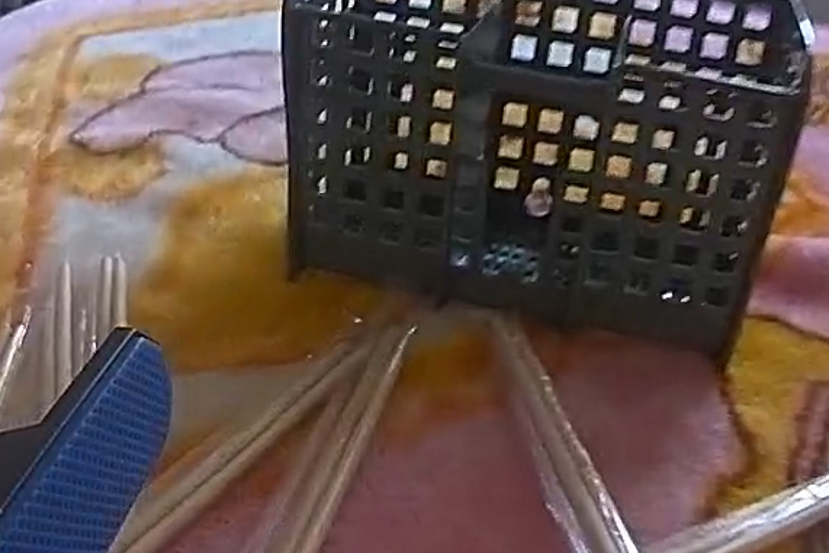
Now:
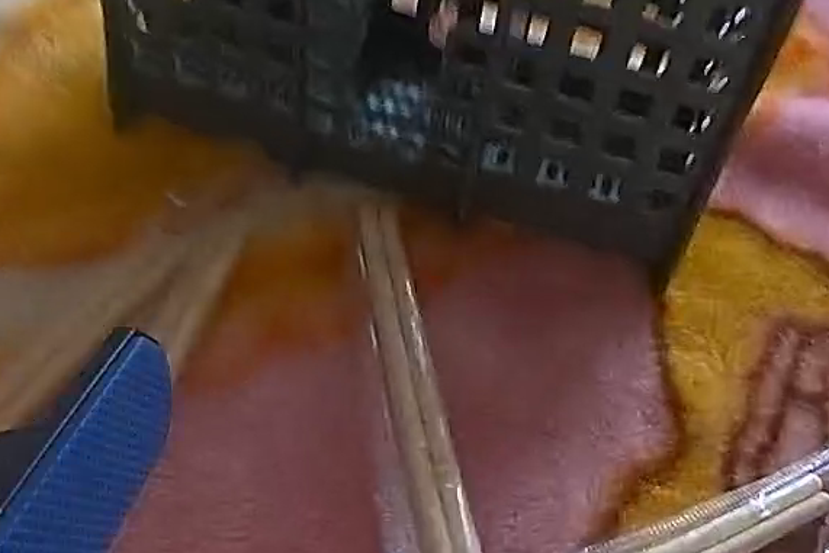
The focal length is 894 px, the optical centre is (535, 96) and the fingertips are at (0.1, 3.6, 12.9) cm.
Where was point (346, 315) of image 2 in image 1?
[496, 392]
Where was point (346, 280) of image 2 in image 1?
[492, 369]
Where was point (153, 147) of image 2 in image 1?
[321, 288]
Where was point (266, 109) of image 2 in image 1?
[416, 253]
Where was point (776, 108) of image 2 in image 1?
[794, 245]
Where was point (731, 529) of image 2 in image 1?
[798, 507]
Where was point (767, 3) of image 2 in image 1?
[777, 138]
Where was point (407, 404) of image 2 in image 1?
[552, 443]
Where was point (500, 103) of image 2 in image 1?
[596, 231]
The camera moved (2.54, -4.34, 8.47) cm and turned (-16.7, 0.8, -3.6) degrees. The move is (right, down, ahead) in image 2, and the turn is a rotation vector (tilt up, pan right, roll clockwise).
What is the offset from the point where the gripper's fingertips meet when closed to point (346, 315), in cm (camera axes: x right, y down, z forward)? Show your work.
Match in image 1: (496, 392)
Lens distortion: small
Corrected for the turn = (496, 392) rotated by (16.7, -0.8, 3.6) degrees = (476, 118)
Shift in y = 118 − 315 = -197 px
Pixels from centre = 118 − 96 = 22 px
Depth = (focal length × move down − pixels from centre × move ahead) / shift = (894 × (-4.34) − 22 × 8.47) / (-197) = (-3879.96 − 186.34) / (-197) = -4066.3 / (-197) = 20.6 cm
Right of the camera ≈ -4.5 cm
Down from the camera ≈ 5.3 cm
From the fingertips = (right, down, depth) − fingertips = (-4.5, 5.3, 20.6) − (0.1, 3.6, 12.9) = (-4.6, 1.7, 7.7) cm
Between the fingers? no
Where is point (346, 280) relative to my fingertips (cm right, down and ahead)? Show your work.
Match in image 1: (492, 369)
Lens distortion: small
Corrected for the turn = (492, 369) rotated by (16.7, -0.8, 3.6) degrees = (473, 97)
Shift in y = 97 − 280 = -183 px
Pixels from centre = 97 − 96 = 1 px
Depth = (focal length × move down − pixels from centre × move ahead) / shift = (894 × (-4.34) − 1 × 8.47) / (-183) = (-3879.96 − 8.47) / (-183) = -3888.43 / (-183) = 21.2 cm
Right of the camera ≈ -4.6 cm
Down from the camera ≈ 4.5 cm
From the fingertips = (right, down, depth) − fingertips = (-4.6, 4.5, 21.2) − (0.1, 3.6, 12.9) = (-4.7, 0.9, 8.3) cm
Between the fingers? no
